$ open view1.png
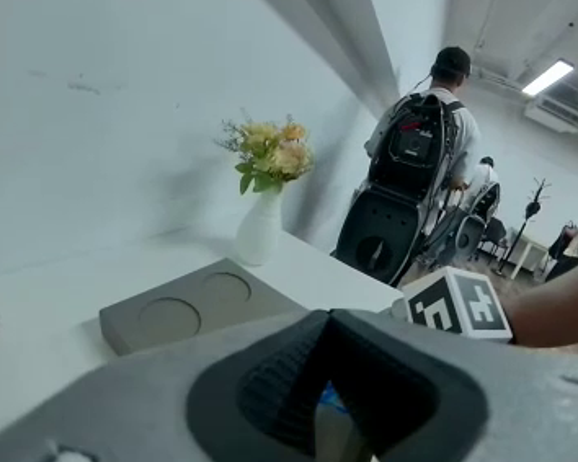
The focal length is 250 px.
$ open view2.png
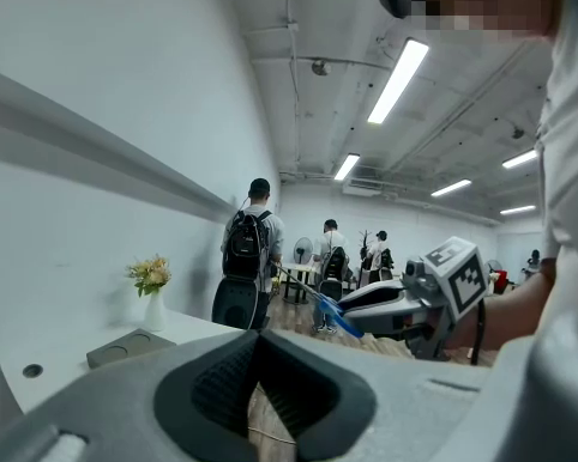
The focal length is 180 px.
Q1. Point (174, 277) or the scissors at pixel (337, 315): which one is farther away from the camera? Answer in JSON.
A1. {"answer": "point (174, 277)"}

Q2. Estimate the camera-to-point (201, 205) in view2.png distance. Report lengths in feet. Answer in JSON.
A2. {"answer_ft": 4.2}

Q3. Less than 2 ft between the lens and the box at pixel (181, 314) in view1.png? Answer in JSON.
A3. {"answer": true}

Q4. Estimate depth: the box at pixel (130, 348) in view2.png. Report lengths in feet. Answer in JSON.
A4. {"answer_ft": 1.2}

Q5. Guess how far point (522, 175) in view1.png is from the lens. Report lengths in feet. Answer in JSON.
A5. {"answer_ft": 10.1}

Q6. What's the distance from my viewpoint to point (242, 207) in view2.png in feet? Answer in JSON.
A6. {"answer_ft": 6.1}

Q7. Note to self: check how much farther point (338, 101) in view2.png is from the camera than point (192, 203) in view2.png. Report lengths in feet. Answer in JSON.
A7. {"answer_ft": 4.2}

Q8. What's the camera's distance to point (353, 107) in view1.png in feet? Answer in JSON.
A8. {"answer_ft": 3.8}

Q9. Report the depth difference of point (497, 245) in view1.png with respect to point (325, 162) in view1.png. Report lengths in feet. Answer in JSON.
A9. {"answer_ft": 7.2}

